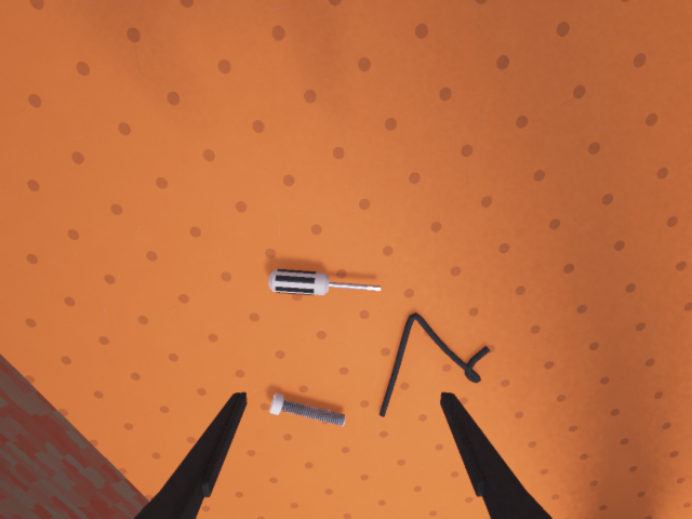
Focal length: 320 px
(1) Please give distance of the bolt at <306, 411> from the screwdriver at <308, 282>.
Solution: About 4.6 inches.
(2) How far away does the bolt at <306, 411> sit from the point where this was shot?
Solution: About 10.5 inches.
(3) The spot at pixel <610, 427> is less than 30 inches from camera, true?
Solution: Yes.
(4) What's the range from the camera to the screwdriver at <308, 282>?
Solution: About 8.9 inches.
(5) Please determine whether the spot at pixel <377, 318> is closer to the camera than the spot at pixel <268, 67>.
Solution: No.
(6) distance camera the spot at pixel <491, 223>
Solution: About 9.1 inches.
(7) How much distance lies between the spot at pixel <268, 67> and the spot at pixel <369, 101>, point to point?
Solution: About 2.6 inches.
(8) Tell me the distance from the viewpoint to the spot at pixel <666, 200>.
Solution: About 9.0 inches.
